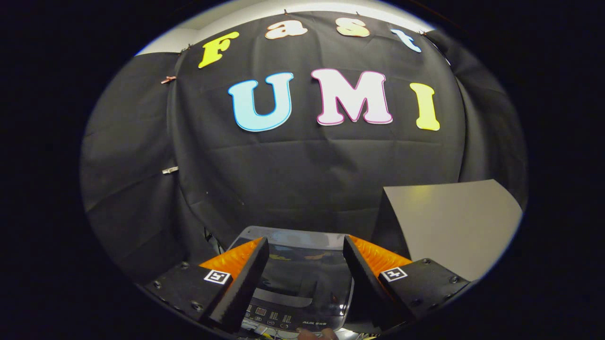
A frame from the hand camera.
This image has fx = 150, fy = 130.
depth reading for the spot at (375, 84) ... 55 cm
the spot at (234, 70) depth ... 55 cm
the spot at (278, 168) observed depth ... 74 cm
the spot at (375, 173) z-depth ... 70 cm
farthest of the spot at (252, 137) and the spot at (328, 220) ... the spot at (328, 220)
